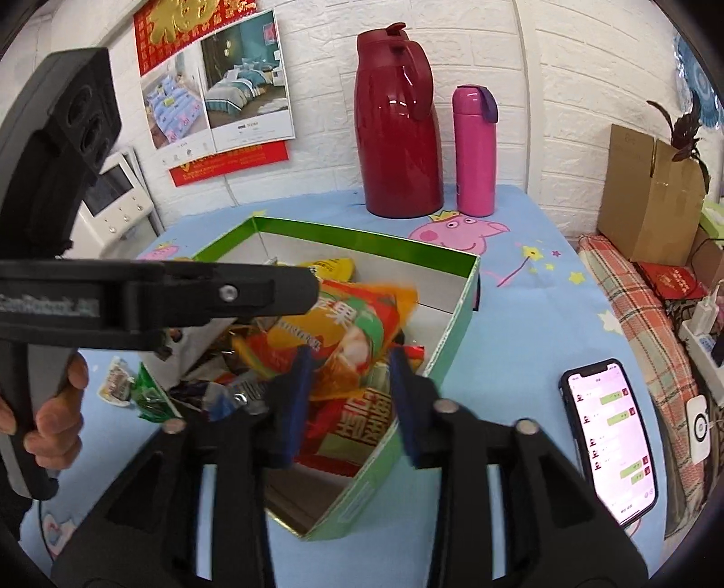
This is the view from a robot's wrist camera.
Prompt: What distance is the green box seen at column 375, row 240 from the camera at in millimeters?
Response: Relative to the camera, the green box seen at column 375, row 240 sits at a depth of 248 mm.

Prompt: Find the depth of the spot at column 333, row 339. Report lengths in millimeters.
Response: The distance between the lens and the spot at column 333, row 339 is 136 mm.

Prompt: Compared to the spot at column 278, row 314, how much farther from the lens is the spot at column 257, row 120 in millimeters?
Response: Taking the spot at column 278, row 314 as the reference, the spot at column 257, row 120 is farther away by 365 mm.

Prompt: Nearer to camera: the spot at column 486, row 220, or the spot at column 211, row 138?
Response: For the spot at column 486, row 220 versus the spot at column 211, row 138, closer to the camera is the spot at column 486, row 220.

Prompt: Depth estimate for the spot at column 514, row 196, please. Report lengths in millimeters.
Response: The camera sees the spot at column 514, row 196 at a depth of 430 mm.

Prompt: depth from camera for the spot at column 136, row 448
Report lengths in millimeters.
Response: The camera sees the spot at column 136, row 448 at a depth of 168 mm.

